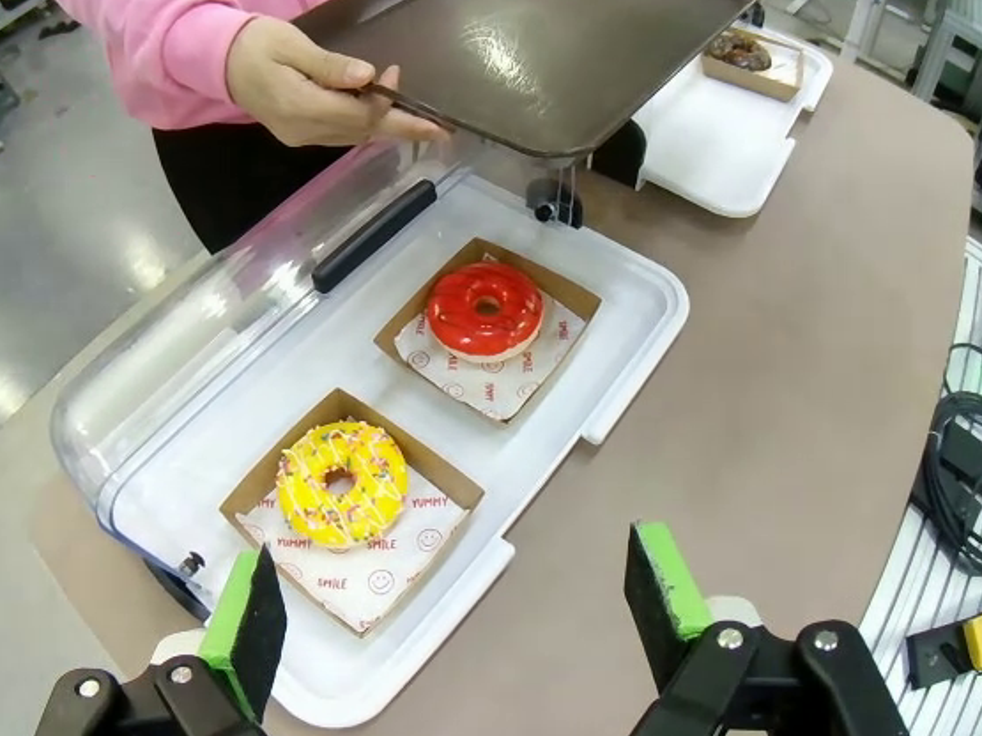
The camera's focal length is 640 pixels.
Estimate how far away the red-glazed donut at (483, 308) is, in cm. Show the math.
True size ≈ 9.2 cm
Opposite edges: (427, 312), (542, 312)
Size in pixels = 542 − 427 = 115 px
Distance = focal length × true size / size in pixels = 640 × 9.2 / 115 = 51.2 cm
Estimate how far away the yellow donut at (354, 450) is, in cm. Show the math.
True size ≈ 9.1 cm
Opposite edges: (276, 484), (406, 484)
Size in pixels = 406 − 276 = 130 px
Distance = focal length × true size / size in pixels = 640 × 9.1 / 130 = 44.8 cm
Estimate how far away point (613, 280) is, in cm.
54.9
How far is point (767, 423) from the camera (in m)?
0.475
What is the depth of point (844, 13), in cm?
257.1
